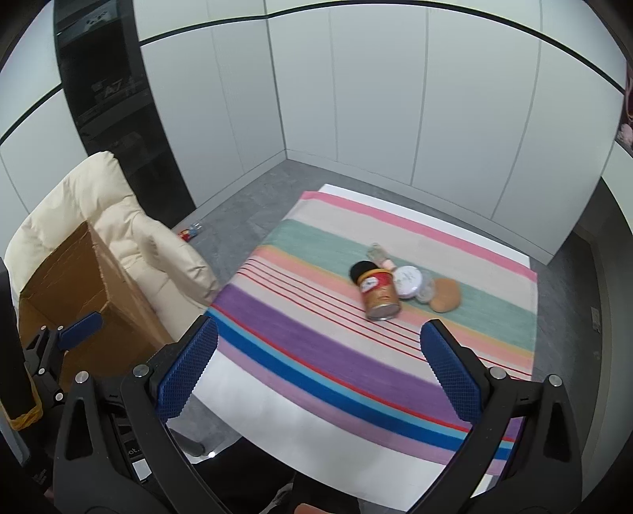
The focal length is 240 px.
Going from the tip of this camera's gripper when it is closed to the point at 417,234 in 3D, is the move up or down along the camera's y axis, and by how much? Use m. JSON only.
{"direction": "up", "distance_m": 0.068}

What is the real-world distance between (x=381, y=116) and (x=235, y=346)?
1.147 meters

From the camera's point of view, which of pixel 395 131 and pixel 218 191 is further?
pixel 218 191

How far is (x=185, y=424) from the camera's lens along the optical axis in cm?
58.8

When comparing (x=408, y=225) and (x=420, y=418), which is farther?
(x=408, y=225)

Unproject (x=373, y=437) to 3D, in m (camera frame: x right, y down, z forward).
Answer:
(0.074, 0.248, 0.245)

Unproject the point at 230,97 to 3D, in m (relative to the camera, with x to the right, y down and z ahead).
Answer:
(-0.467, -0.809, 1.054)

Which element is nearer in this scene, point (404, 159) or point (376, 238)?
point (376, 238)

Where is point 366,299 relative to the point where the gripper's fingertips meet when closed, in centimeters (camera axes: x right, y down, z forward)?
(7.0, 3.6, 21.7)

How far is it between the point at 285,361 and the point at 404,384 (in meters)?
0.177

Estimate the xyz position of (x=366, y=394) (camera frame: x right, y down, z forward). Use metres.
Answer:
(0.067, 0.200, 0.287)

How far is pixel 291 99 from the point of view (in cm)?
127.1

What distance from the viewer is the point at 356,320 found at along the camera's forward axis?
365 millimetres

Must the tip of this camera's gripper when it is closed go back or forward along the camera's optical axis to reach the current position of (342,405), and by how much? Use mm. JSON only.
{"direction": "forward", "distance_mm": 152}

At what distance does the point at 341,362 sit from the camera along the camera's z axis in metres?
0.323

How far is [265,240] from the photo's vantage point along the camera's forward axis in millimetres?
503

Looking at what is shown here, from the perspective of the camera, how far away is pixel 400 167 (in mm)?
1172

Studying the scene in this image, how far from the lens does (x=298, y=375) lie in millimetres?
313

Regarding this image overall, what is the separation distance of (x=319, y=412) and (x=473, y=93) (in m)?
1.131

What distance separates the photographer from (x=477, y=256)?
1.389 ft

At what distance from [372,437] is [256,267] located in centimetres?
34.9

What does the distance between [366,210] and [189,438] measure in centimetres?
91.6

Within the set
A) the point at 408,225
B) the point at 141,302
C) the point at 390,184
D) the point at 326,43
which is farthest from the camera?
the point at 390,184

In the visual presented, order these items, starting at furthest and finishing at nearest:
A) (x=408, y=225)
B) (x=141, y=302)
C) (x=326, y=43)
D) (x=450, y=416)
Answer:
(x=326, y=43), (x=408, y=225), (x=141, y=302), (x=450, y=416)

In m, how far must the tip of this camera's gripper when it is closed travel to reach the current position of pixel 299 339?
0.245

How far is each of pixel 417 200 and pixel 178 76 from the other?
1379mm

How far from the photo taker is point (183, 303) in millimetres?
457
